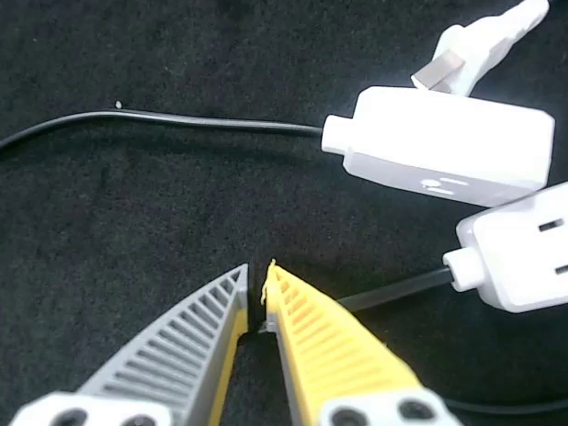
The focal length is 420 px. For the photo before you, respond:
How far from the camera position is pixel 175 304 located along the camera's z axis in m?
0.131

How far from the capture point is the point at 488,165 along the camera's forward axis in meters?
0.107

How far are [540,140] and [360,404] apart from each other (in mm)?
80

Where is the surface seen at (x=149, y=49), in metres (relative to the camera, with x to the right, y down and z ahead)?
(-0.044, -0.054, 0.137)

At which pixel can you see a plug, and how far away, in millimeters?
[482, 46], 117 millimeters

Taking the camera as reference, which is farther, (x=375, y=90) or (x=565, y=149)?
(x=565, y=149)

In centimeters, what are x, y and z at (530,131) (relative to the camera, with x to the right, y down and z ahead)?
(6.2, -2.0, 10.7)

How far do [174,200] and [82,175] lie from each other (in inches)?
1.23

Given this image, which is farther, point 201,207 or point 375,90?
point 201,207

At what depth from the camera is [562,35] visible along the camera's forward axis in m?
0.135

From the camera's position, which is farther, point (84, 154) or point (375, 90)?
point (84, 154)

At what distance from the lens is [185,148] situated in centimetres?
13.5

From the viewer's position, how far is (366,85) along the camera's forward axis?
13.5 centimetres

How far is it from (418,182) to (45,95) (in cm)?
12.2

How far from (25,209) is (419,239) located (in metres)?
0.127

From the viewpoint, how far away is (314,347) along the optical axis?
0.093 metres

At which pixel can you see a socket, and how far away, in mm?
(440, 146), 108 mm

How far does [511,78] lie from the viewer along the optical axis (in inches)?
5.30

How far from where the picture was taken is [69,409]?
0.227 ft
